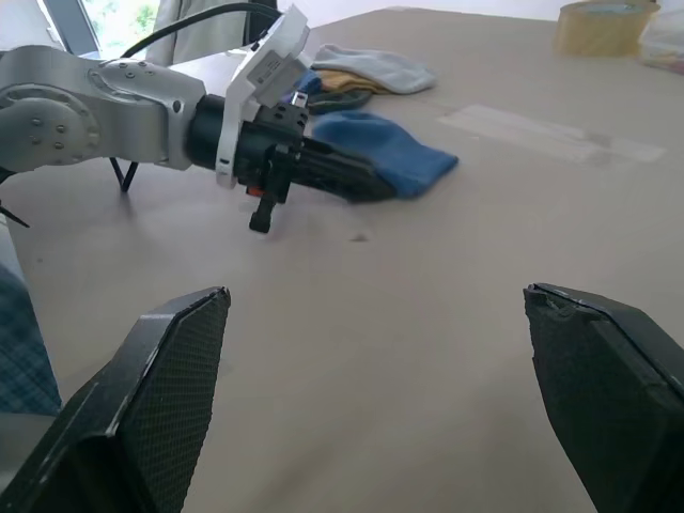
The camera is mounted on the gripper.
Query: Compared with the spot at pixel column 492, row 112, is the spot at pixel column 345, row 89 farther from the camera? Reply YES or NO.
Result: YES
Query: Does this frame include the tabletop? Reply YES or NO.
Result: YES
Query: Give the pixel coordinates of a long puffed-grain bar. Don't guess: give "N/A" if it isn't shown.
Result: N/A
